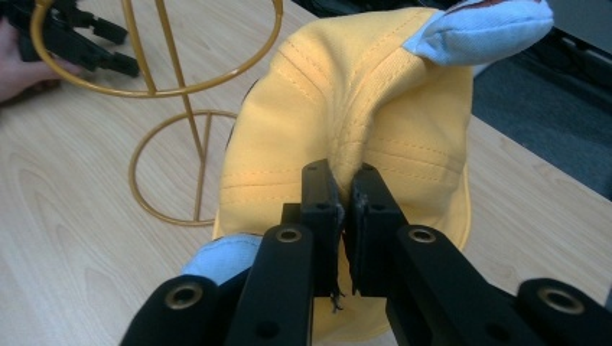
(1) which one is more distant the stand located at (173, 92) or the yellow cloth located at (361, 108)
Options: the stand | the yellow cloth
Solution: the stand
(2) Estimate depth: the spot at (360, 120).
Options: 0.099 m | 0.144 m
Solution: 0.099 m
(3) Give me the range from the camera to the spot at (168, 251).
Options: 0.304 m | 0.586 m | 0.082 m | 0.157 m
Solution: 0.304 m
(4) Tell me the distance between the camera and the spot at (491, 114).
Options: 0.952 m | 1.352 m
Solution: 1.352 m
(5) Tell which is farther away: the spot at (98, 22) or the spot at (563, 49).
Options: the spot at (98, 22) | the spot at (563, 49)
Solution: the spot at (563, 49)
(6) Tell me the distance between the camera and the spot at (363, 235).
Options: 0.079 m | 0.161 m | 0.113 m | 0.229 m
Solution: 0.079 m
